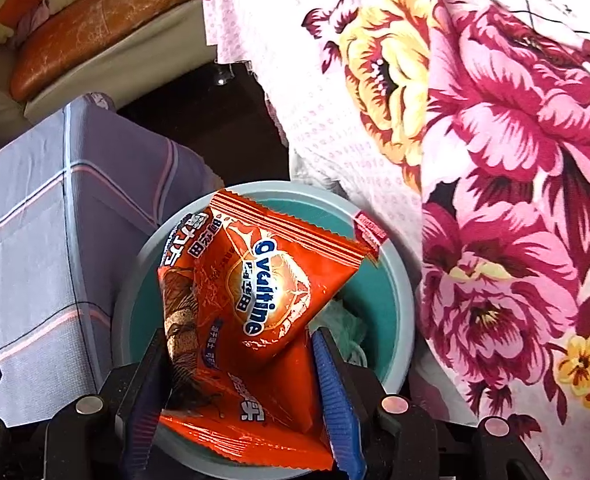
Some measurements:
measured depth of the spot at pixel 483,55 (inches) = 6.2
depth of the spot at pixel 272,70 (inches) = 14.6
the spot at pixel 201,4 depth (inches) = 31.5
